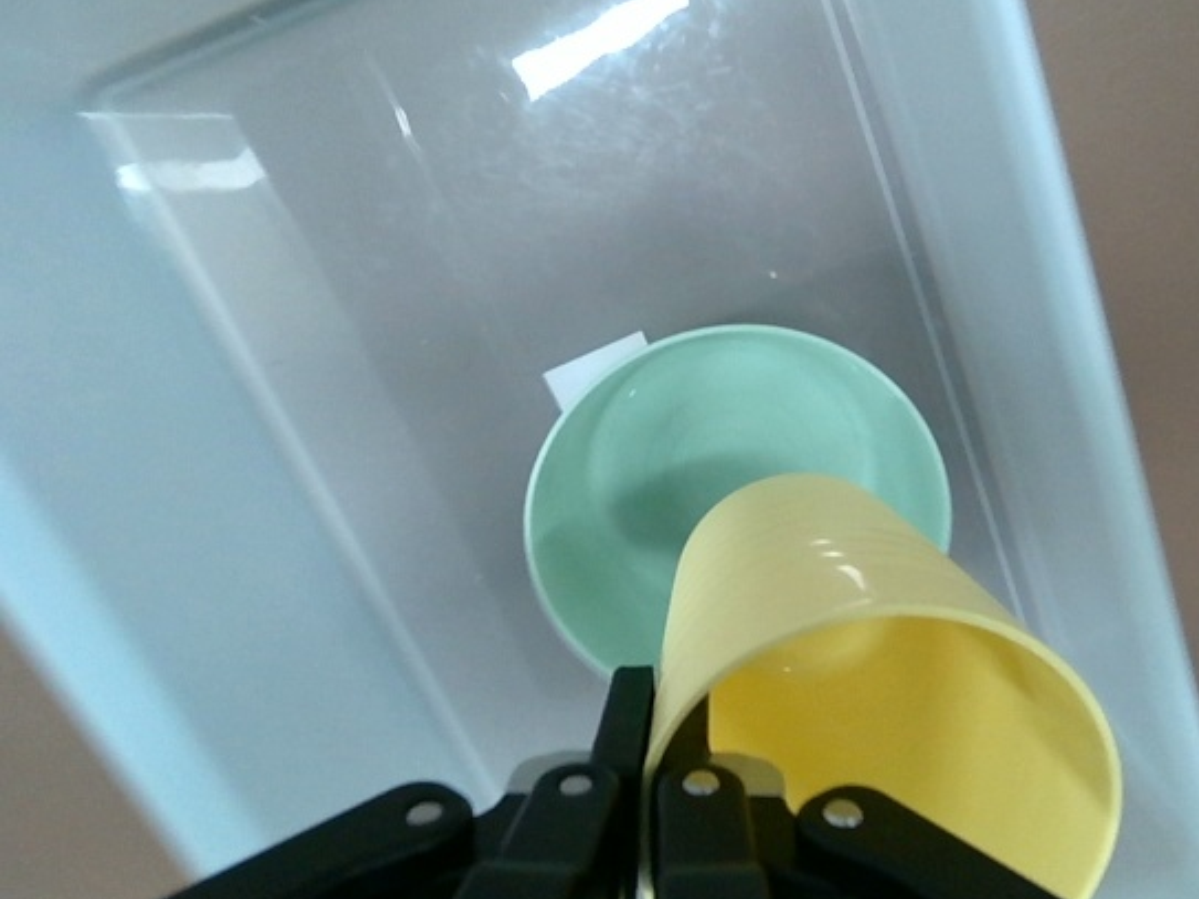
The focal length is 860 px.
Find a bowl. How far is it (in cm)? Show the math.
Location: (707, 460)
Edges: (525, 553), (911, 401)
Size in the image = √((911 − 525)² + (553 − 401)²) = 415 px
Actual size ≈ 13.0 cm
Distance from the camera = focal length × actual size / size in the image = 860 × 13.0 / 415 = 26.9 cm
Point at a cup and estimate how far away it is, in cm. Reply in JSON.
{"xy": [882, 681], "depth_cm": 20.2}
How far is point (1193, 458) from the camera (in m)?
0.292
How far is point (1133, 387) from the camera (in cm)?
28.4
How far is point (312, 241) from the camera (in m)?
0.263
